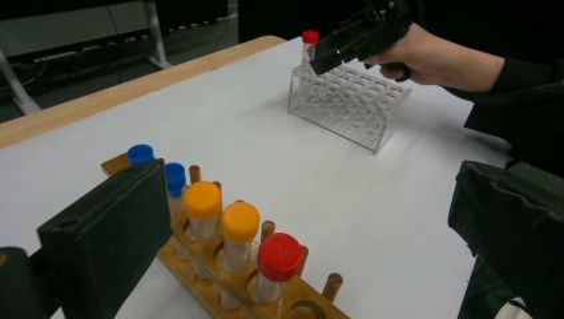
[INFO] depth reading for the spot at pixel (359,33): 386 mm.
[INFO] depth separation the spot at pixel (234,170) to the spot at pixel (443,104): 166 mm.
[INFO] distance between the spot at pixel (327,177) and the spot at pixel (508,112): 264 mm.
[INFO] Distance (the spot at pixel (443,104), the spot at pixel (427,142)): 143 mm.
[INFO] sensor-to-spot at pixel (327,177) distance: 362 mm.
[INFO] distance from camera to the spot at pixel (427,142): 432 mm.
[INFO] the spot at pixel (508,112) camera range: 387 mm.
